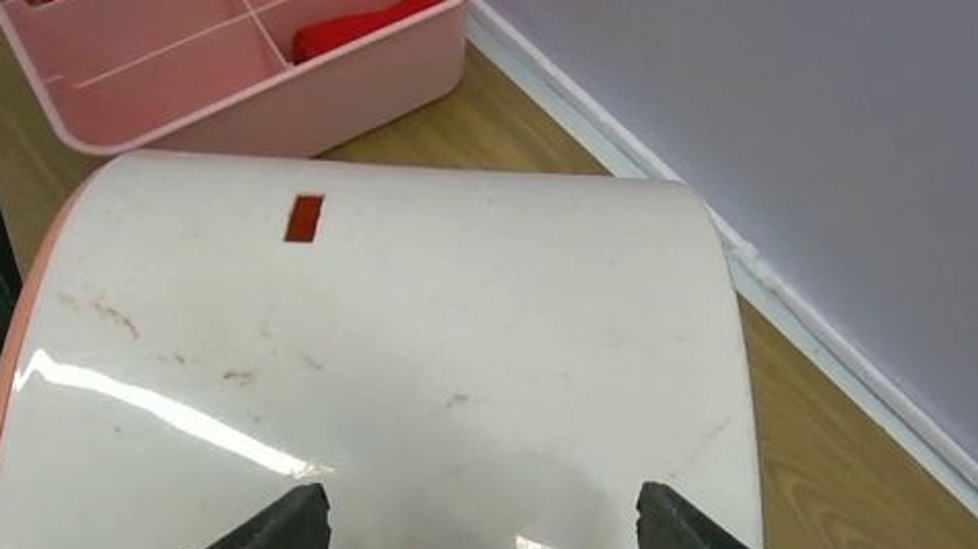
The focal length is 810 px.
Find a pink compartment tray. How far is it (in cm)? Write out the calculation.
Pixel: (166, 56)
Edge pixels: (3, 26), (465, 26)
Apparent size = 465 - 3 = 462 px
Actual size ~ 23.8 cm
Depth = focal length * actual size / apparent size = 810 * 23.8 / 462 = 41.7 cm
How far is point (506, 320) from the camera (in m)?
0.19
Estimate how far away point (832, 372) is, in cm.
46.7
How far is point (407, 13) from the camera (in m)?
0.47
